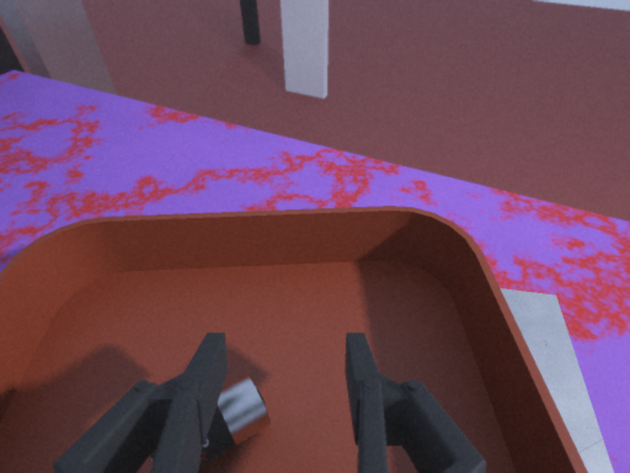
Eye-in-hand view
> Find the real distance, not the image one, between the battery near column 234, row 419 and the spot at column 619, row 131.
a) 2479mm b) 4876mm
a)
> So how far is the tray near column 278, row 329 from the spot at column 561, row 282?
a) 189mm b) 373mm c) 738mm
a)
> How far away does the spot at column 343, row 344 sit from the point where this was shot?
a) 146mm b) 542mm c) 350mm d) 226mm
d)
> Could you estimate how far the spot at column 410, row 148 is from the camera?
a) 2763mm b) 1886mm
b)
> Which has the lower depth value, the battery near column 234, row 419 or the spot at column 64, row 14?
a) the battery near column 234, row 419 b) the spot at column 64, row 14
a)
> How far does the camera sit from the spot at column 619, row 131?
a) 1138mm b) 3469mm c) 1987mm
c)
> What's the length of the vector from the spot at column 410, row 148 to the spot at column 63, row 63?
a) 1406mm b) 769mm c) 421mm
a)
